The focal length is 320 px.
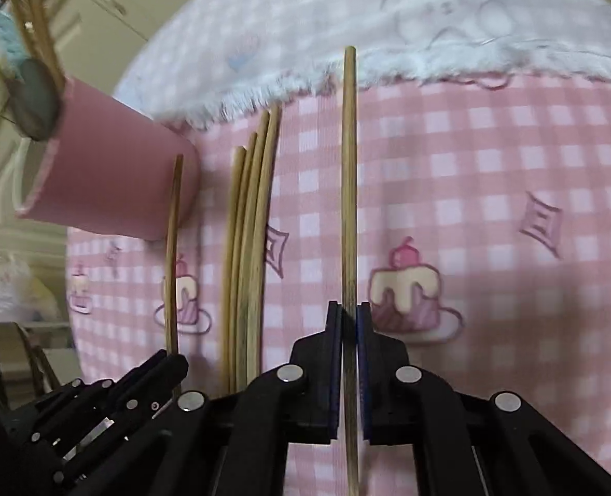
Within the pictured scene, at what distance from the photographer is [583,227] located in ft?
0.370

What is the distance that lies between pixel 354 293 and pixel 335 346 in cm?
3.9

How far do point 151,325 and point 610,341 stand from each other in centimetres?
29.1

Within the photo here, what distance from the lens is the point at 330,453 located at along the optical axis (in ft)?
0.512

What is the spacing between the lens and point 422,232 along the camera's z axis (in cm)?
14.7

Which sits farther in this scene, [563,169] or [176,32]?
[176,32]

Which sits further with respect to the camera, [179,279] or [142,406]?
[179,279]

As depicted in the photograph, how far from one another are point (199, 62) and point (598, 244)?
29.8 cm

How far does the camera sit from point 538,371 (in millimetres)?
117

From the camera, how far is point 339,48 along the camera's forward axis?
0.558ft

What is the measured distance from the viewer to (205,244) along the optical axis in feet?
0.653

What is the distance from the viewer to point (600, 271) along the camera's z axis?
0.352ft

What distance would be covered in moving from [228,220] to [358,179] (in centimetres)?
8.1

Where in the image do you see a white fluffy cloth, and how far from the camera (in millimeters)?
(400, 6), 156 millimeters

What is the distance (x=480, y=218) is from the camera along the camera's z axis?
136 millimetres

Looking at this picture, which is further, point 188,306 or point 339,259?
point 188,306

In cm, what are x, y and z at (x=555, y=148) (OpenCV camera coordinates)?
(12.5, -5.0, 12.0)

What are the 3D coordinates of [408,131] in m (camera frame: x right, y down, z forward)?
(0.053, -0.061, 0.153)
